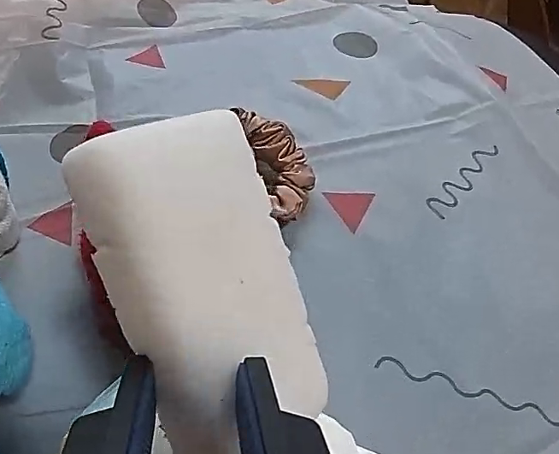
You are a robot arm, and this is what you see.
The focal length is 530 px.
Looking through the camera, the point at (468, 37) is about 363 mm away.
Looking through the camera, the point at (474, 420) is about 190 mm away.
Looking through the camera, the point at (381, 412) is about 191 mm away.
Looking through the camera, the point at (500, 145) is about 290 mm away.
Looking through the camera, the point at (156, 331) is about 112 mm away.
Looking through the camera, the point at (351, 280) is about 229 mm away.
